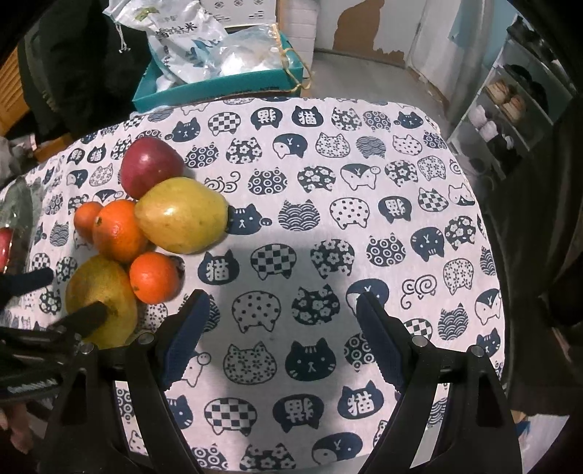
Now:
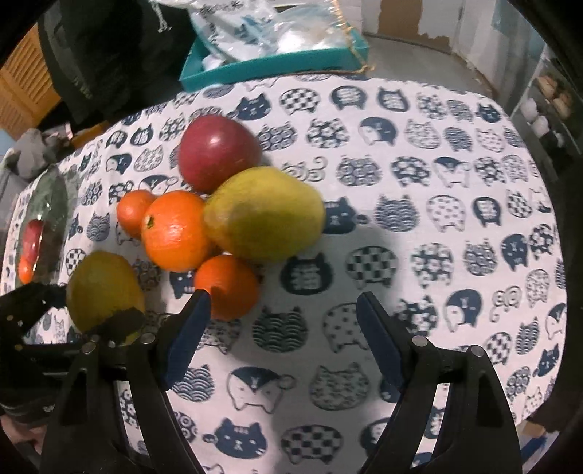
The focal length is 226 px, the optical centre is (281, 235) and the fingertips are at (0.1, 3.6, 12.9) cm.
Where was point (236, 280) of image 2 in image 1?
[159, 272]
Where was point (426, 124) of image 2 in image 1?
[338, 136]
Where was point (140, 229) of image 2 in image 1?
[92, 235]
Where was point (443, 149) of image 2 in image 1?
[353, 157]
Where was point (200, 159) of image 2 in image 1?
[135, 175]
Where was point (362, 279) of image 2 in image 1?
[264, 271]
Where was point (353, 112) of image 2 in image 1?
[268, 130]
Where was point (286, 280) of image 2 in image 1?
[202, 273]
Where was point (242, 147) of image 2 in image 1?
[168, 165]
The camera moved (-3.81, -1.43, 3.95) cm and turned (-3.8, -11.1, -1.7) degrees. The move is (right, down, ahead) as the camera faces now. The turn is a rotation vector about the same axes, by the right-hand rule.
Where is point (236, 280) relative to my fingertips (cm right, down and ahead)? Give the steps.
In image 1: (159, 272)
Lens distortion: too large to triangulate
Depth by eye ≈ 13.6 cm
Right of the camera = (x - centre x) · depth / focal length = (236 - 281) · 13.6 / 226 = -2.7 cm
Down from the camera = (y - centre y) · depth / focal length = (280 - 235) · 13.6 / 226 = 2.7 cm
Offset = (right, down, depth) - fingertips = (-2.7, 2.7, 13.6) - (0.1, 3.6, 12.9) = (-2.8, -0.9, 0.7) cm
Between the fingers? maybe
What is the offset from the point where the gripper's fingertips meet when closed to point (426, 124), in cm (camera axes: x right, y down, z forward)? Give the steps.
In image 1: (338, 136)
Lens distortion: too large to triangulate
Depth by eye ≈ 18.5 cm
Right of the camera ≈ 15.7 cm
Down from the camera ≈ -12.1 cm
Offset = (right, down, depth) - fingertips = (15.7, -12.1, 18.5) - (0.1, 3.6, 12.9) = (15.6, -15.7, 5.6) cm
Between the fingers? no
